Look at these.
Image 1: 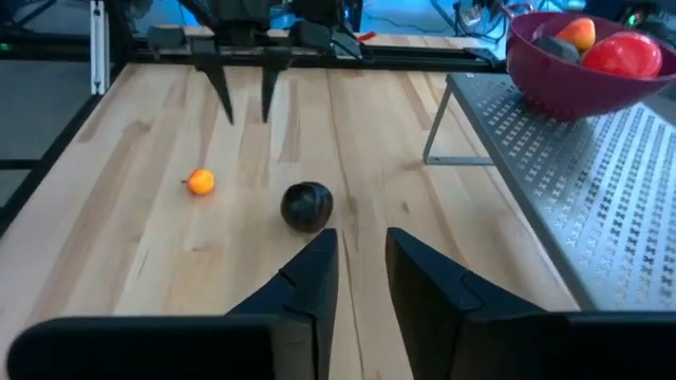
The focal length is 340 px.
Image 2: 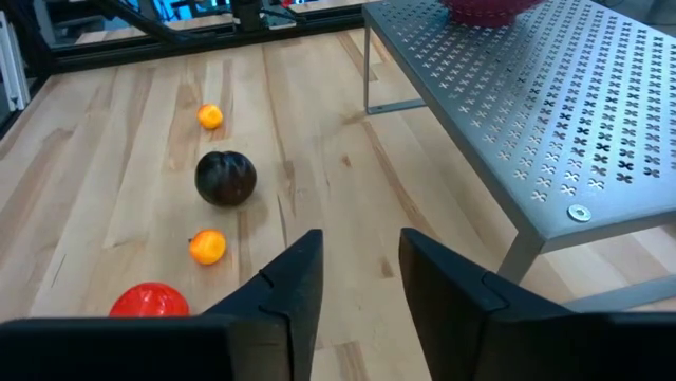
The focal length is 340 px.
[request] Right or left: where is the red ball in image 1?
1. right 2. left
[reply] 1
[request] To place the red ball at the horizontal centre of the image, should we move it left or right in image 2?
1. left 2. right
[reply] 2
